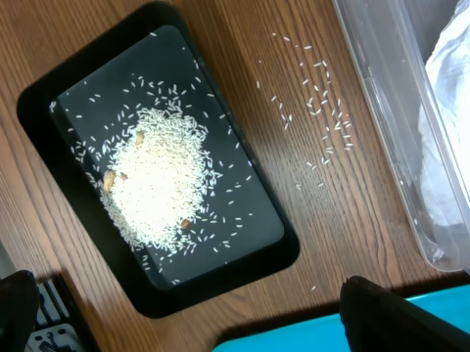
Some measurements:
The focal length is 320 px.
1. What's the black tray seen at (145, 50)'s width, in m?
That'd be about 0.192 m.
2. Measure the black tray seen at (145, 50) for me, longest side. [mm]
287 mm, roughly.
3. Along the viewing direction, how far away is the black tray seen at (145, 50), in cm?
Somewhere near 31.5 cm.
